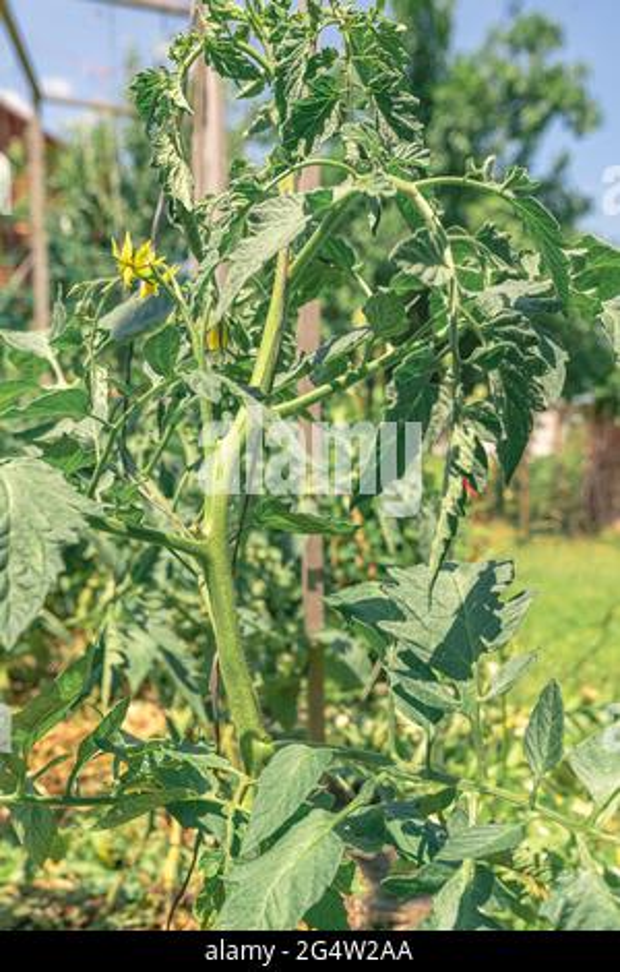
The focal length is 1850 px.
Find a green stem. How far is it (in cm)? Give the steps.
Location: (224, 549)
Opposite edges: (244, 764), (282, 251)
Span in pixels = √((282 - 244)² + (764 - 251)²) = 514 px
Real span ≈ 34.0 cm
Depth = focal length · real span / span in pixels = 1850 · 34.0 / 514 = 122.4 cm
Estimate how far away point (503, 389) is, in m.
1.082
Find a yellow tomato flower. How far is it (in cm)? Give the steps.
Location: (141, 265)
Opposite edges: (112, 240), (158, 282)
Span in pixels = √((158 - 112)² + (282 - 240)²) = 62 px
Real span ≈ 4.0 cm
Depth = focal length · real span / span in pixels = 1850 · 4.0 / 62 = 119.4 cm
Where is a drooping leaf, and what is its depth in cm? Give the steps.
Location: (166, 129)
Opposite edges: (156, 69), (184, 211)
Span in pixels = √((184 - 156)² + (211 - 69)²) = 145 px
Real span ≈ 9.4 cm
Depth = focal length · real span / span in pixels = 1850 · 9.4 / 145 = 119.9 cm
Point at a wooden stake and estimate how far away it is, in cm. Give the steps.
Location: (315, 542)
Opposite edges: (306, 170), (315, 741)
Span in pixels = √((315 - 306)² + (741 - 170)²) = 571 px
Real span ≈ 58.3 cm
Depth = focal length · real span / span in pixels = 1850 · 58.3 / 571 = 188.9 cm
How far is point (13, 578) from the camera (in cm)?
100.7
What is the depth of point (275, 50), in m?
1.193
